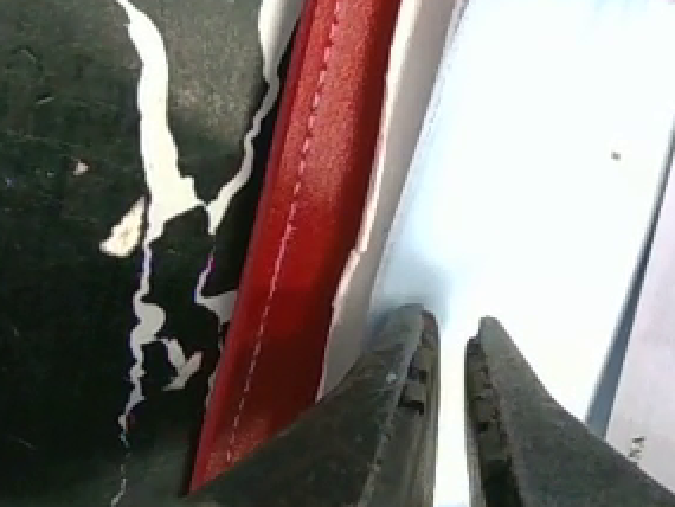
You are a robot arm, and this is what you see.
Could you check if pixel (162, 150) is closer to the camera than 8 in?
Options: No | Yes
Yes
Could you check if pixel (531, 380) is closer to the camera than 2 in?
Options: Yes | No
No
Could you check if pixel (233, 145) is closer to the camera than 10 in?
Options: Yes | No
Yes
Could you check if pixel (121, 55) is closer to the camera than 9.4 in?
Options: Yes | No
Yes
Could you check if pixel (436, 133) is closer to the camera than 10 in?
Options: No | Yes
Yes
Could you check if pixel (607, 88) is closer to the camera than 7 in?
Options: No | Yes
Yes
